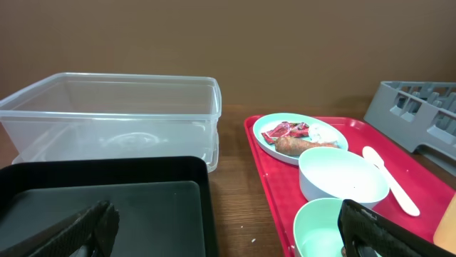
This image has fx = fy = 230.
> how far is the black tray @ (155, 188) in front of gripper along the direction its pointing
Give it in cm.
19.4 centimetres forward.
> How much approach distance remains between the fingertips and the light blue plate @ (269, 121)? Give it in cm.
Around 40.4 centimetres to go.
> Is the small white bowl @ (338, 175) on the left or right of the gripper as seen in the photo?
Hmm, right.
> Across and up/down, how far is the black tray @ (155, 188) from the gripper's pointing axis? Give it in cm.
To center the black tray @ (155, 188) on the tool axis, the gripper moves 10.5 centimetres to the left and 15.3 centimetres down.
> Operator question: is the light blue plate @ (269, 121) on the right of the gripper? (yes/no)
yes
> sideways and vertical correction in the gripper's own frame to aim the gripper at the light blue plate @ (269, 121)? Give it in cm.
In the tool frame, pointing the fingers straight at the light blue plate @ (269, 121) calls for a shift of 9.3 centimetres to the right and 14.0 centimetres down.
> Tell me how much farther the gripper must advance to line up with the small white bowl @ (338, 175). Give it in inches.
Around 8.7 inches forward.
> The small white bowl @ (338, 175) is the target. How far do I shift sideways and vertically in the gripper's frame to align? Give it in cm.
Go 17.2 centimetres to the right and 15.1 centimetres down.
